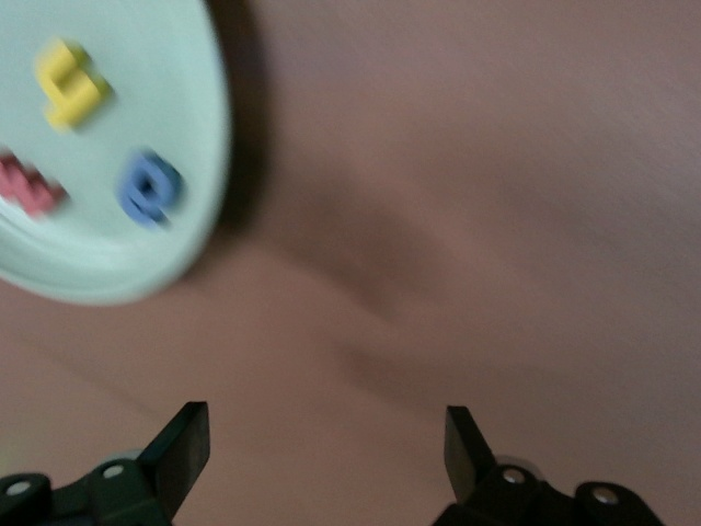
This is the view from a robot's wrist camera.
**dist the spot at pixel (x=592, y=373) to the green plate at (x=164, y=132), in centimeters? Round it.**
22 cm or so.

**From the camera's point of view, which is nearer: the green plate at (x=164, y=132) or the spot at pixel (x=61, y=506)?**
I'd say the spot at pixel (x=61, y=506).

**please estimate depth for the spot at pixel (x=289, y=457)
I need it in centimeters. Round it.**
Depth: 27 cm.

**please estimate depth for the spot at pixel (x=438, y=502)
I need it in centimeters. Round it.**
Looks like 26 cm.

**Compare the depth of the spot at pixel (x=290, y=35) and the spot at pixel (x=592, y=373). Which is farther?**
the spot at pixel (x=592, y=373)

